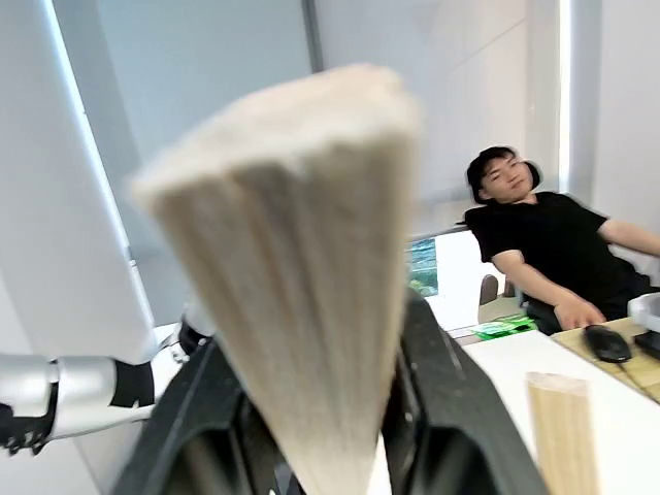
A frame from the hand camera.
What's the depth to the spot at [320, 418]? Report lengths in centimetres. Around 6.3 centimetres.
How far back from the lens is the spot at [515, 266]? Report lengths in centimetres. About 101.1 centimetres.
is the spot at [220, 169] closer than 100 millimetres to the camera yes
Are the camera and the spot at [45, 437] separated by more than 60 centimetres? no
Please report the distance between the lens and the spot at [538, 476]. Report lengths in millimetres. 50 millimetres.
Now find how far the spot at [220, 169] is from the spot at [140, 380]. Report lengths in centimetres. Somewhere around 37.3 centimetres.
